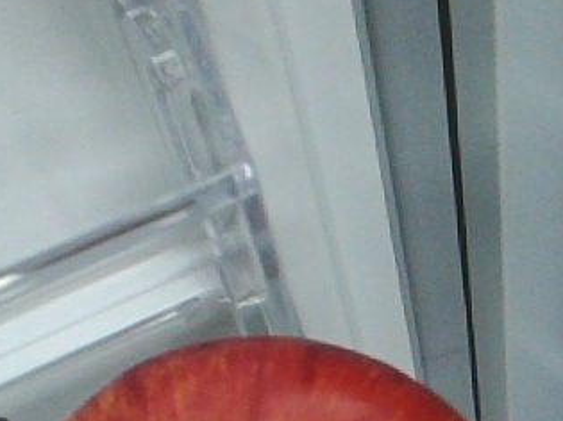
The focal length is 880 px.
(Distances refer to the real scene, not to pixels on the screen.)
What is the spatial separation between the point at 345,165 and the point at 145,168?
0.190ft

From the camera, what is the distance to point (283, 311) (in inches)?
9.00

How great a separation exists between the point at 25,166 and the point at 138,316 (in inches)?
1.89

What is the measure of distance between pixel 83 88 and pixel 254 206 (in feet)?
0.170

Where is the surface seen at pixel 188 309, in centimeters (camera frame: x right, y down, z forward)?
(-2.4, 2.6, 23.0)

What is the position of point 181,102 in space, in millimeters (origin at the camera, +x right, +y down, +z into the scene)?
(-24, -25, 209)

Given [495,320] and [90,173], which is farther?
[495,320]

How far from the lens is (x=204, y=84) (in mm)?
199

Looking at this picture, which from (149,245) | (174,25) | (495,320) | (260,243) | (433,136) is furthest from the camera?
(495,320)

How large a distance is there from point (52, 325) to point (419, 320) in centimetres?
14.9

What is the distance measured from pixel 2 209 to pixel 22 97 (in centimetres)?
3.2

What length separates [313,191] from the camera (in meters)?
0.206

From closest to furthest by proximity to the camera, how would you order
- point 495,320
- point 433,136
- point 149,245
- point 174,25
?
point 174,25 → point 149,245 → point 433,136 → point 495,320

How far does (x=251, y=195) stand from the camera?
20.5cm

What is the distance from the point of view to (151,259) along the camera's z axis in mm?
238

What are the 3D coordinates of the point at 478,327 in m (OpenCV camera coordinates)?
(0.075, 0.045, 0.334)

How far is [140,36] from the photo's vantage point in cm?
20.6

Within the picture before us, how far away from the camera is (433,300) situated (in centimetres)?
32.2

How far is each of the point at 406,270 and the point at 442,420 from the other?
21.0cm

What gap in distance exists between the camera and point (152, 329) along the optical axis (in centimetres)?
22.9

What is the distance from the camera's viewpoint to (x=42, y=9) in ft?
0.668

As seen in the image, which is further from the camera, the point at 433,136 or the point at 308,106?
the point at 433,136

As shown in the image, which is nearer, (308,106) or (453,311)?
(308,106)
